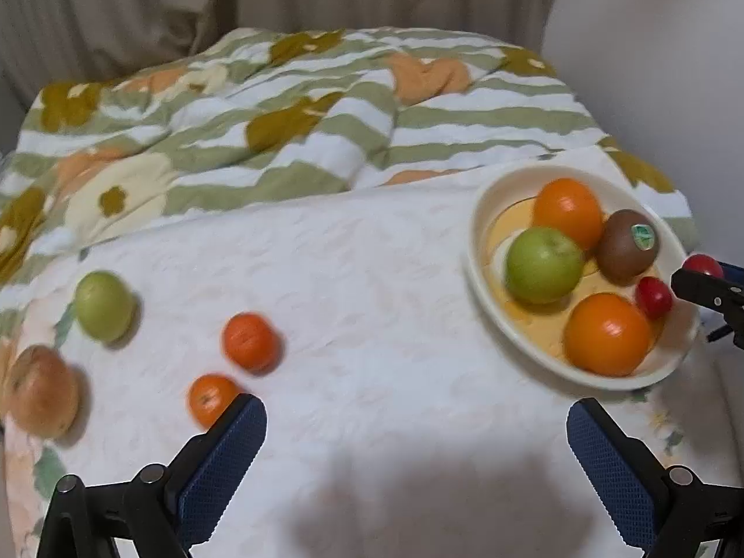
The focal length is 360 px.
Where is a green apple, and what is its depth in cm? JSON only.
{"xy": [545, 260], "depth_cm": 20.7}
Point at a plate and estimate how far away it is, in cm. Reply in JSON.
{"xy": [519, 184], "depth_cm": 28.1}
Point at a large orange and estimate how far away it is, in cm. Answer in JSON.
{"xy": [606, 334], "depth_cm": 18.7}
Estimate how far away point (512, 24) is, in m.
1.067
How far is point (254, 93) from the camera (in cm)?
68.4
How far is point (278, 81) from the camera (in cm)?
70.2
